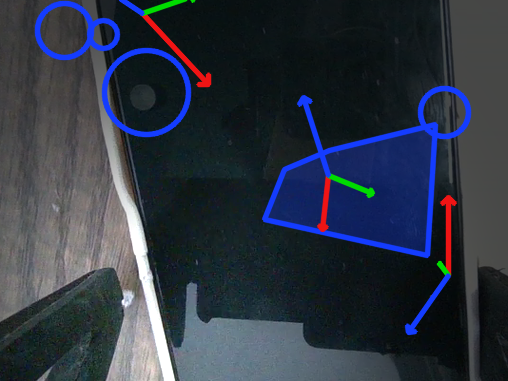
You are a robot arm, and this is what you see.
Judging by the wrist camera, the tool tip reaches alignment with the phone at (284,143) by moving up.
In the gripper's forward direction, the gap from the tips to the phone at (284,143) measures 0.7 cm.
